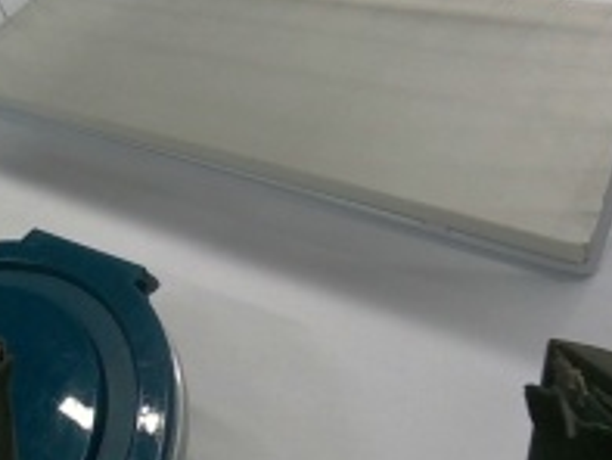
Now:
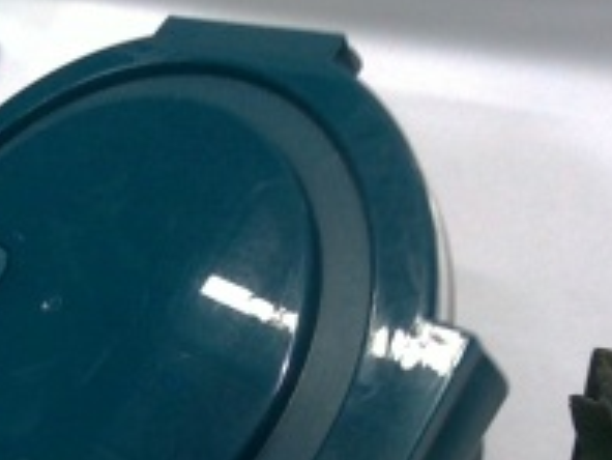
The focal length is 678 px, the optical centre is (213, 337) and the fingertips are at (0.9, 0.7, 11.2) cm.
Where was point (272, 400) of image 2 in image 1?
out of view
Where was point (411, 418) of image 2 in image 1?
out of view
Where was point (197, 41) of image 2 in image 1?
[49, 252]
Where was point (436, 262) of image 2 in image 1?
[173, 427]
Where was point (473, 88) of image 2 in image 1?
[253, 294]
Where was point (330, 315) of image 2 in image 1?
[105, 452]
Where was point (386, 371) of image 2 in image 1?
out of view
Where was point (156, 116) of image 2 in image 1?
[11, 302]
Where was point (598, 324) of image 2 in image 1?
out of view
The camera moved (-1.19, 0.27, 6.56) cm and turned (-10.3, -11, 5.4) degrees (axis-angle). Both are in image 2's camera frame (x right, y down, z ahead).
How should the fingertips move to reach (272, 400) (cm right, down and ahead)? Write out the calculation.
Same point in image 1: out of view, so can't triangulate
Depth ≈ 10.7 cm
Right of the camera = (x − centre x) × depth / focal length = (272 − 213) × 10.7 / 678 = 0.9 cm
Down from the camera = (y − centre y) × depth / focal length = (400 − 337) × 10.7 / 678 = 1.0 cm
Offset = (right, down, depth) − fingertips = (0.9, 1.0, 10.7) − (0.9, 0.7, 11.2) = (0.0, 0.3, -0.5) cm
If I closed now, would that point be between the fingertips? yes
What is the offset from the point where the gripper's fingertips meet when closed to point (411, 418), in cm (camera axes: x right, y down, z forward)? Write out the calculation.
Same point in image 1: out of view, so can't triangulate
Depth ≈ 9.8 cm
Right of the camera = (x − centre x) × depth / focal length = (411 − 213) × 9.8 / 678 = 2.9 cm
Down from the camera = (y − centre y) × depth / focal length = (418 − 337) × 9.8 / 678 = 1.2 cm
Offset = (right, down, depth) − fingertips = (2.9, 1.2, 9.8) − (0.9, 0.7, 11.2) = (2.0, 0.5, -1.4) cm
If I closed now, would that point be between the fingertips? yes
